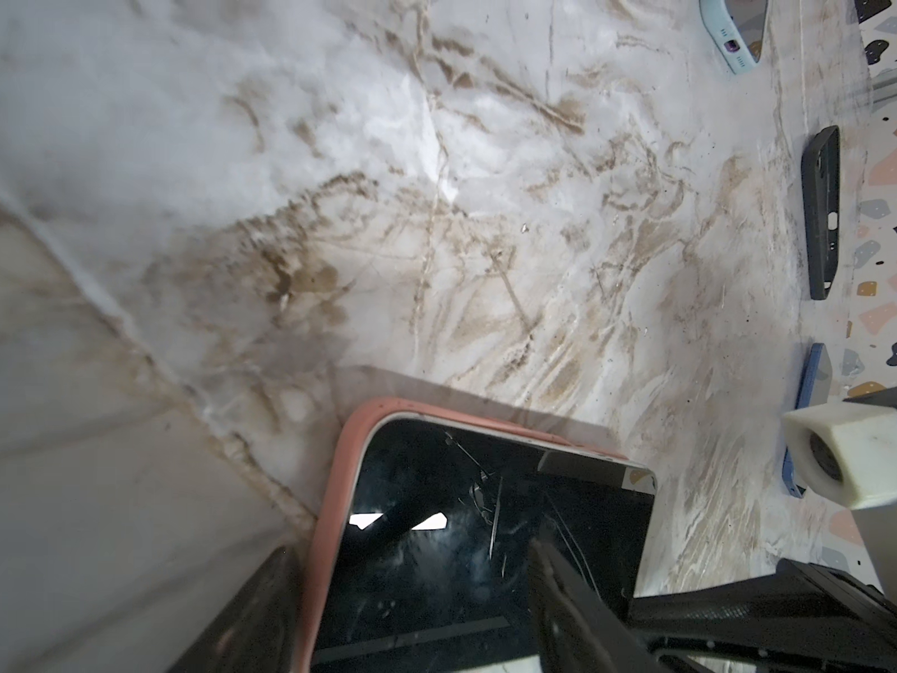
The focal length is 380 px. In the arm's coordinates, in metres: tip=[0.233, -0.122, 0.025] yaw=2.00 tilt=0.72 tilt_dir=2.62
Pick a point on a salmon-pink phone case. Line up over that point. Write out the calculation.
Salmon-pink phone case: at (334, 495)
Spot straight below the gripper: (395, 560)
Error right in the image ≈ -0.015 m
Error up in the image ≈ 0.018 m
Image right, in the arm's axes = (cos(yaw), sin(yaw)) = (cos(2.00), sin(2.00)) = (-0.416, 0.909)
Image up, in the arm's axes = (-sin(yaw), cos(yaw)) = (-0.909, -0.416)
Move = error right × image right + error up × image up = -0.015 × (-0.416, 0.909) + 0.018 × (-0.909, -0.416) = (-0.010, -0.021) m
New position = tip + move = (0.233, -0.122) + (-0.010, -0.021) = (0.223, -0.143) m
Distance to move = √((-0.010)² + (-0.021)²) = 0.023 m
Already lined up (within 0.02 m)? 0.023 ≥ 0.02, so no
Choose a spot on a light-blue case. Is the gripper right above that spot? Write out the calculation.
Light-blue case: at (732, 35)
Spot straight below the gripper: (395, 560)
Error right in the image ≈ 0.232 m
Error up in the image ≈ 0.212 m
Image right, in the arm's axes = (cos(yaw), sin(yaw)) = (cos(2.00), sin(2.00)) = (-0.416, 0.909)
Image up, in the arm's axes = (-sin(yaw), cos(yaw)) = (-0.909, -0.416)
Move = error right × image right + error up × image up = 0.232 × (-0.416, 0.909) + 0.212 × (-0.909, -0.416) = (-0.289, 0.123) m
New position = tip + move = (0.233, -0.122) + (-0.289, 0.123) = (-0.056, 0.001) m
Distance to move = √((-0.289)² + 0.123²) = 0.314 m
Lined up (within 0.02 m)? 0.314 ≥ 0.02, so no
